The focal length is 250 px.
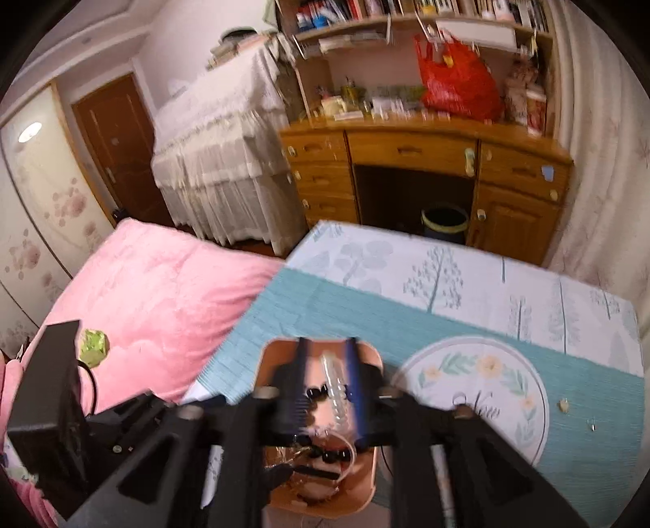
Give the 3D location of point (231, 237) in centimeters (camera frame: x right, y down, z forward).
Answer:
(-64.8, -29.1, 161.0)

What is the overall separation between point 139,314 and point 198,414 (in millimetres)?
777

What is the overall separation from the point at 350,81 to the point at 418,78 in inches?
14.86

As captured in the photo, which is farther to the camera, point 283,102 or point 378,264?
point 283,102

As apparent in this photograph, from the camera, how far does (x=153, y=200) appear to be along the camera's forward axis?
8.500ft

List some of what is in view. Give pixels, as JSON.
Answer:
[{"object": "clear chain", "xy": [334, 390]}]

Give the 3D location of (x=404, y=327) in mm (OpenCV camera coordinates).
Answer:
(97, 58, 292)

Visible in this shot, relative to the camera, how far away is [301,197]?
1.223 meters

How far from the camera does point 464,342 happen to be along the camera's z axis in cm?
25.7

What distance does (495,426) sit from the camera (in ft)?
0.588

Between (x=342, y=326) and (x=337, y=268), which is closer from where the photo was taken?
(x=342, y=326)

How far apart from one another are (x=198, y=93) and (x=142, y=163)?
6.306 feet

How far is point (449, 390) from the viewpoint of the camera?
0.224 meters

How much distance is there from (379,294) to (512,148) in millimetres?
695

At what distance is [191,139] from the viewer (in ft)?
4.089

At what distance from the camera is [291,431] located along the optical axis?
7.2 centimetres

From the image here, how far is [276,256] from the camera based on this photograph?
1428mm

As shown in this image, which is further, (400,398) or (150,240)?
(150,240)
